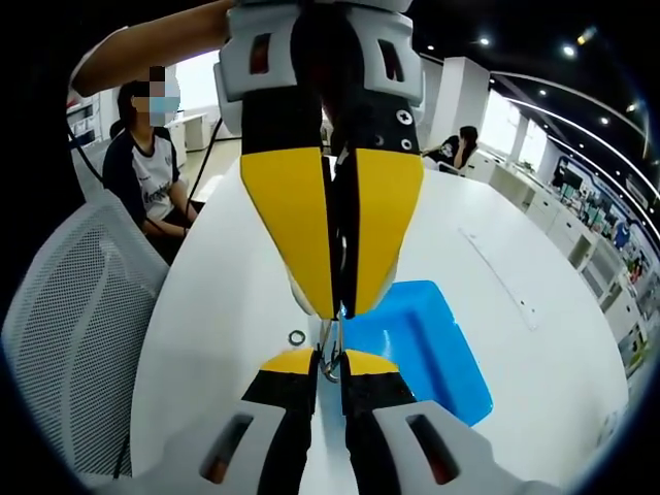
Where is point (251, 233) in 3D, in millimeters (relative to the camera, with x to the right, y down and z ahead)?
(-135, -31, 346)

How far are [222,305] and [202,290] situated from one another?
4.1cm

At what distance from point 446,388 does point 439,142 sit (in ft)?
14.76

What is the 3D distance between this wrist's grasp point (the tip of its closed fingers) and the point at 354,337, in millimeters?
106

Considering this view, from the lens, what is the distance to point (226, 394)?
157mm

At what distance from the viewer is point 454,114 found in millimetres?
2978

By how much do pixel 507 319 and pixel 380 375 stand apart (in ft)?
1.08

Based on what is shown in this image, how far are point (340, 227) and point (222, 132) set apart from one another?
5016mm

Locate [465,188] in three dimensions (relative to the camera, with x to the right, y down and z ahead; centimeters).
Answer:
(53.3, -25.5, 72.8)

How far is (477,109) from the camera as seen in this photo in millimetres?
2881

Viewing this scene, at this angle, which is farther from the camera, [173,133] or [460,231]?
[173,133]

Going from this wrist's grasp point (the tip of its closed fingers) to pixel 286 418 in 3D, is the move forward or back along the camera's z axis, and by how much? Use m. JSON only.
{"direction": "back", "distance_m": 0.074}

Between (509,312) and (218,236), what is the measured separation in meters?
0.51

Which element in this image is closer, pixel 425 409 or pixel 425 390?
pixel 425 409

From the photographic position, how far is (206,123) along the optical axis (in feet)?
10.49

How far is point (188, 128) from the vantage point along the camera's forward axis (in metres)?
2.91

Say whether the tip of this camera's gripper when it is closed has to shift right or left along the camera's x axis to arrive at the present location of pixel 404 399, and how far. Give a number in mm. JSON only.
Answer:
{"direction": "right", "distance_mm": 21}

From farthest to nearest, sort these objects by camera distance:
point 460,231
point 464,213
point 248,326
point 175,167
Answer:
1. point 175,167
2. point 464,213
3. point 460,231
4. point 248,326

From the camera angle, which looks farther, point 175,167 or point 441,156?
point 441,156

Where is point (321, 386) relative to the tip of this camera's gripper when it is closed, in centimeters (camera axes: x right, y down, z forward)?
(-1.4, 6.7, 5.5)

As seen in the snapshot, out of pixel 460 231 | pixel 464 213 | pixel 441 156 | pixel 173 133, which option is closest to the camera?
pixel 460 231

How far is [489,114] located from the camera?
300.9 cm

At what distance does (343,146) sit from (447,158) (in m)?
2.42

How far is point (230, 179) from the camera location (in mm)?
511

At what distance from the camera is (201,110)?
126.51 inches

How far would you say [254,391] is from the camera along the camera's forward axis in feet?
0.21

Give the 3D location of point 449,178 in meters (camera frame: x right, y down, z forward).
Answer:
(0.483, -0.302, 0.773)
